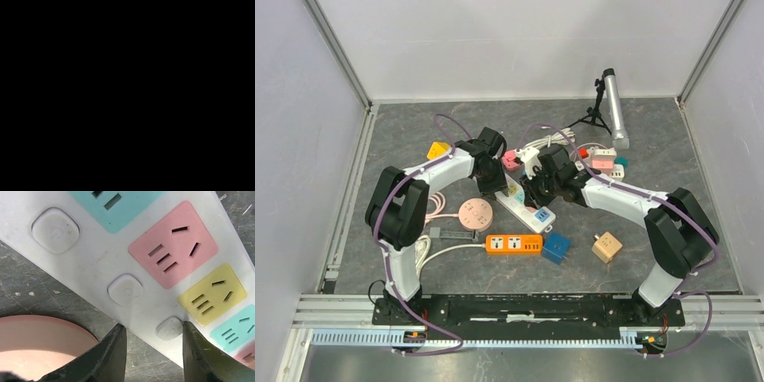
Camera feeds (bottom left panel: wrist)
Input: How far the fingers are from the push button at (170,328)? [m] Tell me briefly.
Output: roughly 0.011 metres
